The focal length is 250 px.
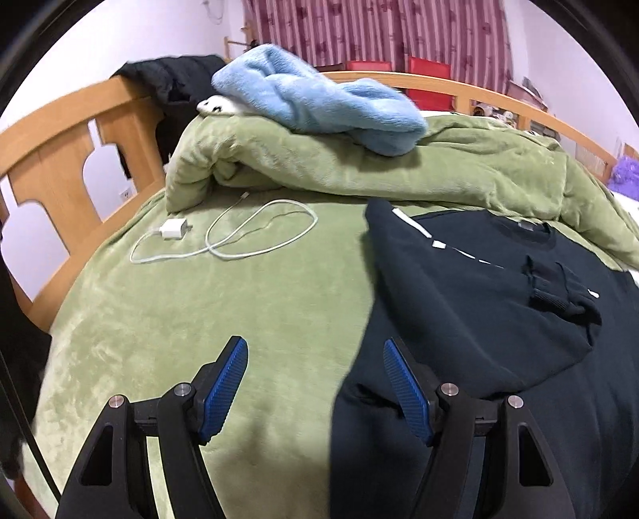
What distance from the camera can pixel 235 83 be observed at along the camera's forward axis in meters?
0.362

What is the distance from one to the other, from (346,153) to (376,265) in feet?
0.751

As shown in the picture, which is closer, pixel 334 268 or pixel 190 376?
pixel 190 376

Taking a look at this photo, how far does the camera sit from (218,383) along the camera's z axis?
0.080 metres

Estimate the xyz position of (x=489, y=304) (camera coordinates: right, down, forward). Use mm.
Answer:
(191, 29, 220)

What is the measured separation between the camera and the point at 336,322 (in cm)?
24.2

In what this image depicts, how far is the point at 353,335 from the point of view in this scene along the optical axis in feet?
0.754

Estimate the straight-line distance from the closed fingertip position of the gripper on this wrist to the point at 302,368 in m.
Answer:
0.091

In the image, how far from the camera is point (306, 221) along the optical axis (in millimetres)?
382

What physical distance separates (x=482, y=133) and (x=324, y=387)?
0.593 metres

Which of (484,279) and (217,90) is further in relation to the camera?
(217,90)

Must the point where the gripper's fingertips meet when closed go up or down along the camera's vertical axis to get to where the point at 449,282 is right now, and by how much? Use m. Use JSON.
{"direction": "up", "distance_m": 0.030}

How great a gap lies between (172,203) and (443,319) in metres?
0.524

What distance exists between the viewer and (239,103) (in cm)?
40.0

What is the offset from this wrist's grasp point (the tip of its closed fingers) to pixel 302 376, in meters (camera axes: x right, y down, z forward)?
(-0.011, 0.052, 0.072)

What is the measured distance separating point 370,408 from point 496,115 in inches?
75.52

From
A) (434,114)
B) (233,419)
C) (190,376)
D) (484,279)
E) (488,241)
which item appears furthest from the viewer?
(434,114)

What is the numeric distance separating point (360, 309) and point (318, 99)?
33.2 cm

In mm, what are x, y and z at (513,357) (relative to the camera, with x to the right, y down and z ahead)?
(193, 78, 173)

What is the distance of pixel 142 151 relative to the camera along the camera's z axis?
0.464m

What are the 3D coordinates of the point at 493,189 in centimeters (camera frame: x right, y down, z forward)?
(33.7, -16.8, 35.4)

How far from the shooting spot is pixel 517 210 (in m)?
0.348

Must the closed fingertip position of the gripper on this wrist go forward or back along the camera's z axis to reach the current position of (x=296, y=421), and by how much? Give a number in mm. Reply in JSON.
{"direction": "forward", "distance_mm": 43}

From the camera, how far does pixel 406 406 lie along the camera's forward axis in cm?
8.1

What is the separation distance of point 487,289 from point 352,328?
0.166m

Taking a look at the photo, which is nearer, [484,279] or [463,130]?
[484,279]

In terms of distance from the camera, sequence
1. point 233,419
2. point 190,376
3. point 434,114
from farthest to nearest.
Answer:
point 434,114 > point 190,376 > point 233,419
